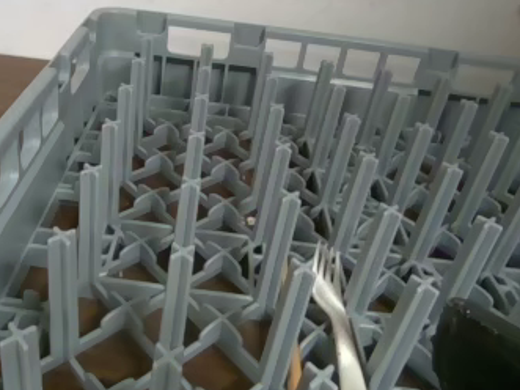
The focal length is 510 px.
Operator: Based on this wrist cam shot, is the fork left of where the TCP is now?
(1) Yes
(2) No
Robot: (2) No
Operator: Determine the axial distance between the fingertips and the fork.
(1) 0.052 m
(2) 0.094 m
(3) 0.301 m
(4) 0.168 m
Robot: (4) 0.168 m
